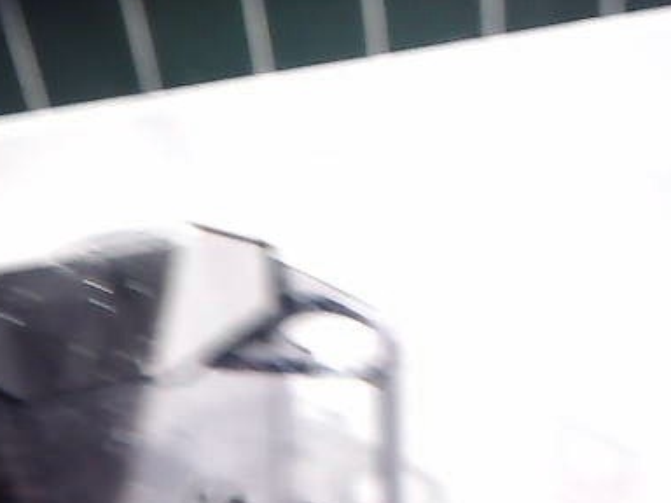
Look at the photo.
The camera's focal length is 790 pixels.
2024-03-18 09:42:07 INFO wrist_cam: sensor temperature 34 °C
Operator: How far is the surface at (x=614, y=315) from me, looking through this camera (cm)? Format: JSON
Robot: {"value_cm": 33.6}
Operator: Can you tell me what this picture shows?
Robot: A blurry close-up of a dark and pale grey object with a curved, loop-like part, against a bright white surface.
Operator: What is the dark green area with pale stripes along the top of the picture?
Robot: Unclear; a dark green surface crossed by evenly spaced pale lines
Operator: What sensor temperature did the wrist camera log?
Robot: 34 °C
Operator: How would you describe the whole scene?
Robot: Most of the view is a bright, washed-out white surface, with a dark green band crossed by pale lines along the top. At the lower left is a blurred object in dark and light greys, with a thin curved outline on its right side. The blur makes it hard to say exactly what the object is.
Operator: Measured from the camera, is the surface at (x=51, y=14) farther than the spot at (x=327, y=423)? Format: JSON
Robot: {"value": true}
